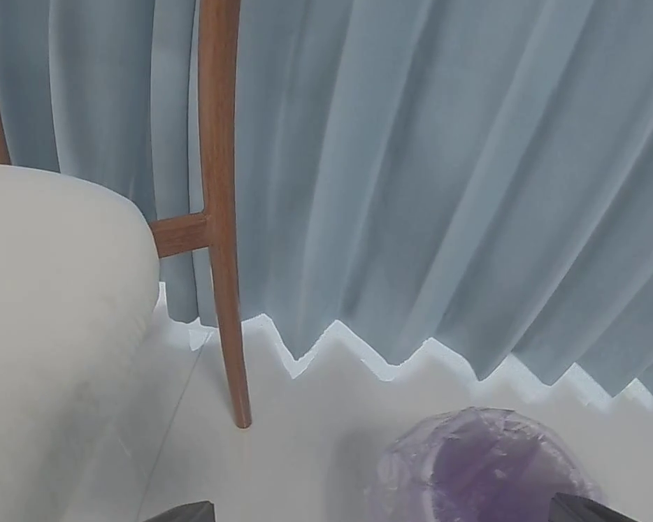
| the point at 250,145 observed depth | 0.52 m |
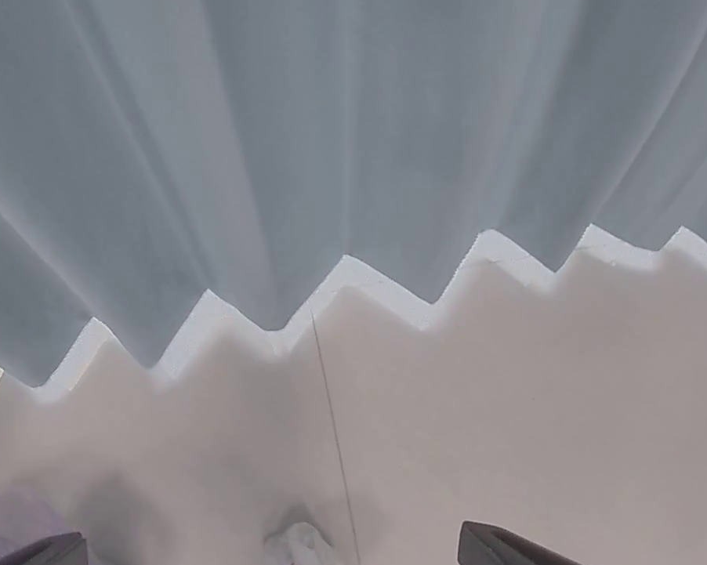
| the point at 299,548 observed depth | 0.34 m |
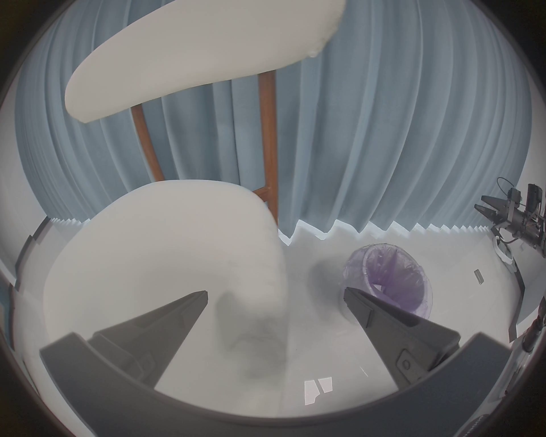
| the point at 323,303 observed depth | 0.49 m |
